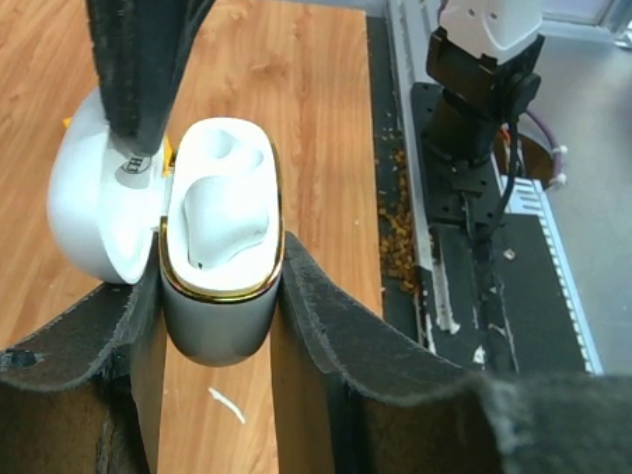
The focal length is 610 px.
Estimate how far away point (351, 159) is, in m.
0.594
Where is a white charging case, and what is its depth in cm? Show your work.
Pixel: (210, 205)
Endpoints: (47, 208), (281, 253)
Span in pixels = √((281 − 47)² + (253 − 208)²) = 238 px
Actual span ≈ 4.1 cm
Distance from the camera = focal length × actual span ÷ span in pixels = 610 × 4.1 ÷ 238 = 10.5 cm
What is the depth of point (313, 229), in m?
0.528
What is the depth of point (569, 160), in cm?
61.5
